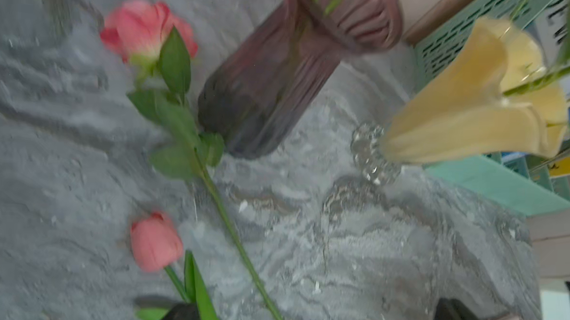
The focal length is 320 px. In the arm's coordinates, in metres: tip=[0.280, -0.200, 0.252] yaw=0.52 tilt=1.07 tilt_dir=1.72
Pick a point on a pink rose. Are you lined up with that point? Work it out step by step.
Pink rose: at (173, 119)
Spot straight below the gripper: (158, 313)
Offset right in the picture ≈ -0.028 m (measured parallel to the ground, though from here the point appears right of the landing spot)
Offset up in the picture ≈ 0.143 m
Picture right, in the arm's axes = (cos(yaw), sin(yaw)) = (cos(0.52), sin(0.52)) = (0.868, 0.497)
Picture up, in the arm's axes = (-sin(yaw), cos(yaw)) = (-0.497, 0.868)
Move = offset right × picture right + offset up × picture up = -0.028 × (0.868, 0.497) + 0.143 × (-0.497, 0.868) = (-0.095, 0.110) m
New position = tip + move = (0.280, -0.200) + (-0.095, 0.110) = (0.185, -0.090) m
Distance to move = √((-0.095)² + 0.110²) = 0.145 m
Lined up (within 0.02 m)? 0.145 ≥ 0.02, so no
